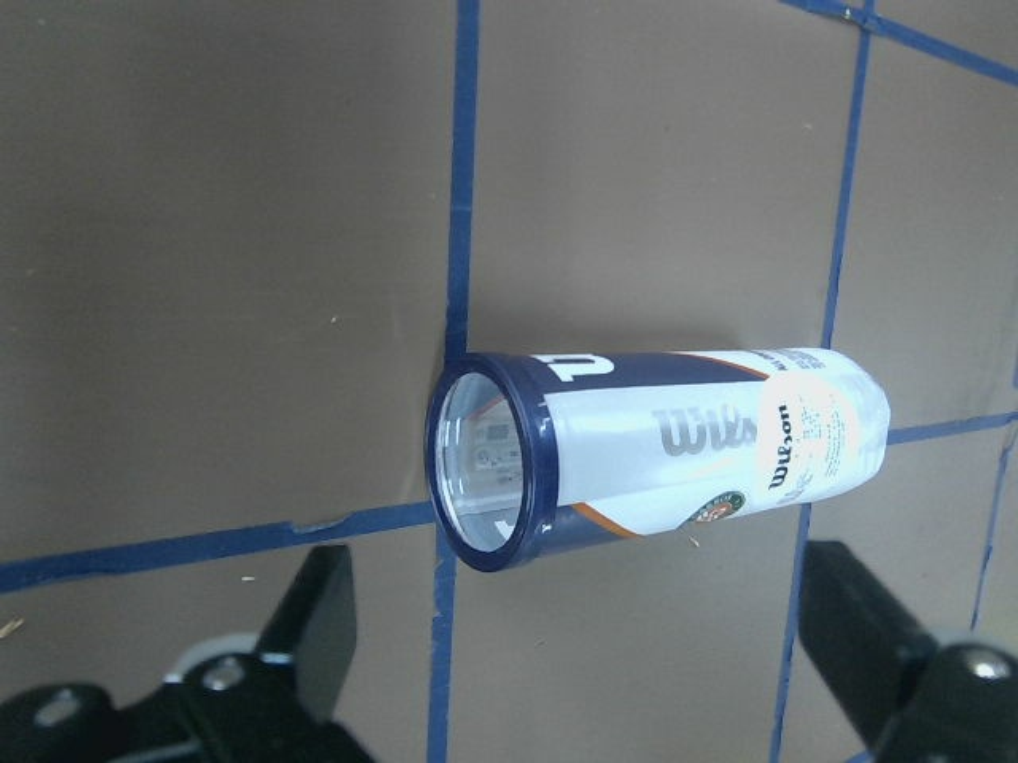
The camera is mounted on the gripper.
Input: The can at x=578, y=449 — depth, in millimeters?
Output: The camera is 244 millimeters from the can at x=578, y=449.
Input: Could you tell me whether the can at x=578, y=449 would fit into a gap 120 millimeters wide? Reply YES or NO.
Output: YES
